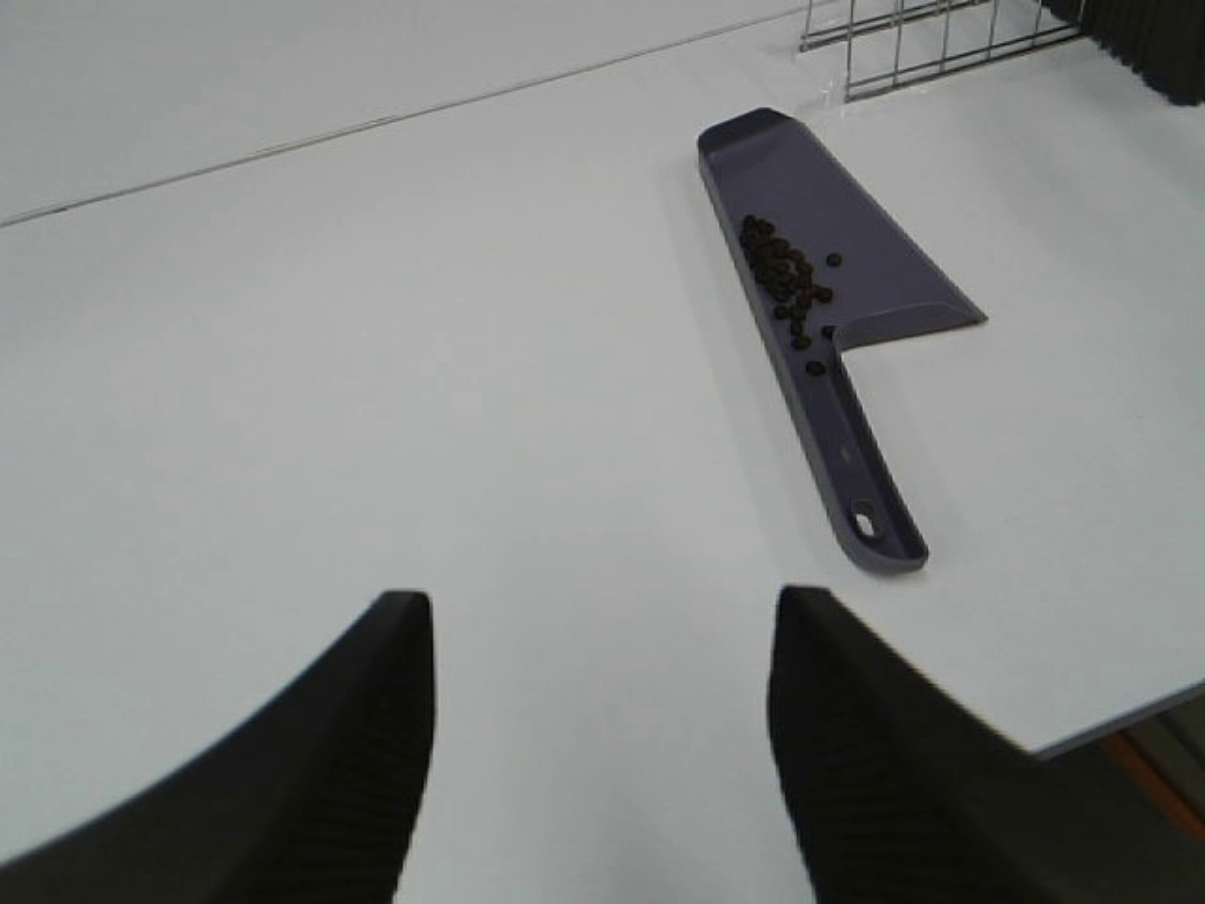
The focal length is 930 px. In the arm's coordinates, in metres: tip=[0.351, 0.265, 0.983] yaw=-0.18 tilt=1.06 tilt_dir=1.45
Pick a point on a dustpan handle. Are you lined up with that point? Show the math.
Dustpan handle: at (867, 498)
Spot straight below the gripper: below the image
Error right in the image ~ 0.104 m
Error up in the image ~ 0.190 m
Image right, in the arm's axes = (cos(yaw), sin(yaw)) = (cos(-0.18), sin(-0.18)) = (0.984, -0.179)
Image up, in the arm's axes = (-sin(yaw), cos(yaw)) = (0.179, 0.984)
Move = error right * image right + error up * image up = 0.104 * (0.984, -0.179) + 0.190 * (0.179, 0.984) = (0.136, 0.168) m
New position = tip + move = (0.351, 0.265) + (0.136, 0.168) = (0.487, 0.433) m
Length of the move = sqrt(0.136**2 + 0.168**2) = 0.216 m
Lined up (within 0.02 m)? 0.216 >= 0.02, so no
